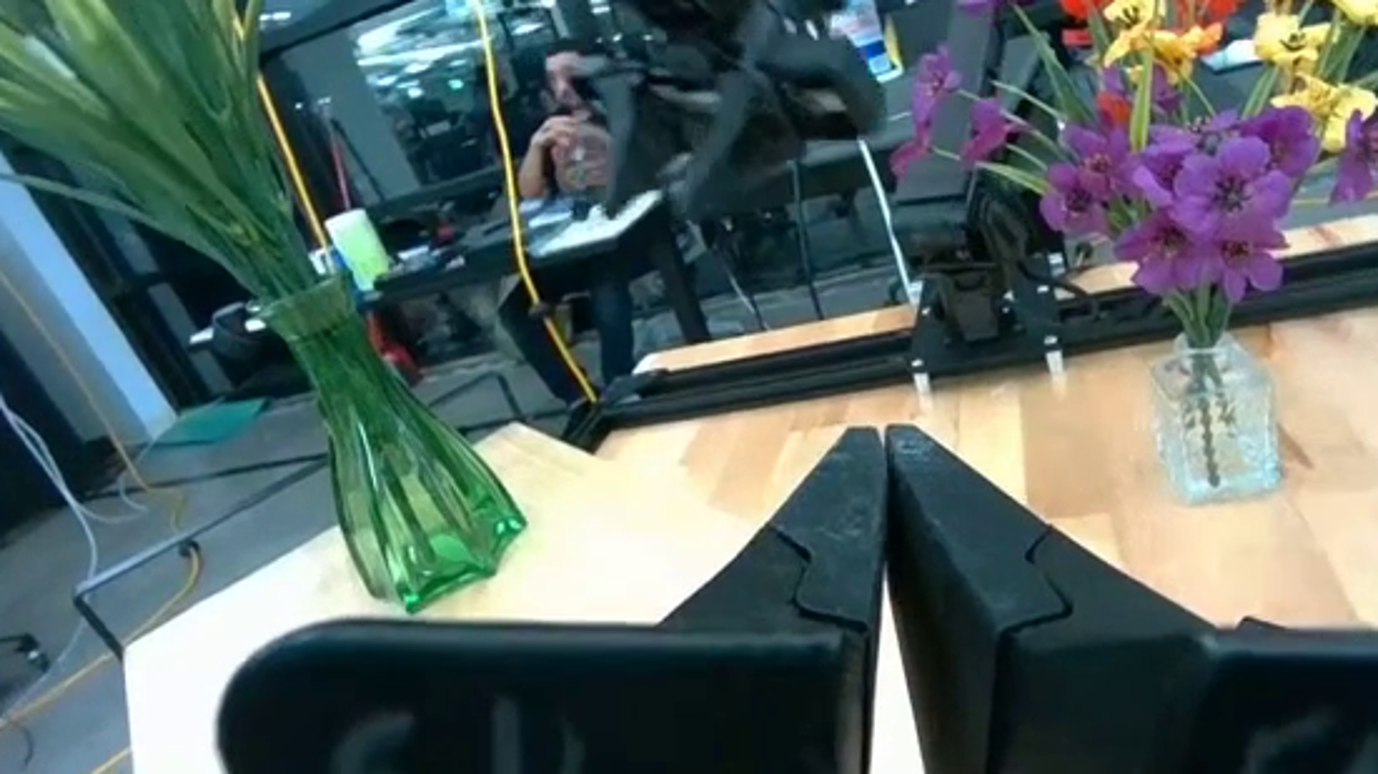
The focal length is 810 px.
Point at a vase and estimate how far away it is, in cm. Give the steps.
Pixel: (427, 514)
Opposite edges: (313, 289), (461, 585)
Apparent span = sqrt((461 - 313)**2 + (585 - 289)**2) = 331 px
Actual span ~ 12.5 cm
Distance = focal length * actual span / apparent span = 810 * 12.5 / 331 = 30.6 cm
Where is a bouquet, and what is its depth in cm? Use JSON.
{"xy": [1168, 176], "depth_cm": 33.6}
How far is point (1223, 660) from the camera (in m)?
0.035
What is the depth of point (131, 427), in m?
3.954
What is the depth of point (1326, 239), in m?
0.689
